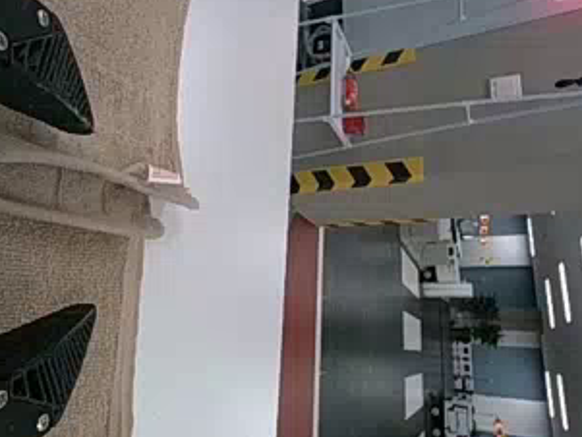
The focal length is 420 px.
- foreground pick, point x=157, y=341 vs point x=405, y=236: point x=157, y=341
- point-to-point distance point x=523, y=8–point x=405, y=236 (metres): 5.1
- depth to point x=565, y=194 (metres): 2.2
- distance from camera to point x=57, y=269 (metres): 0.2
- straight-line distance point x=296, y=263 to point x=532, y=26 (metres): 1.8
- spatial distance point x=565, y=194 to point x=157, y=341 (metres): 2.4
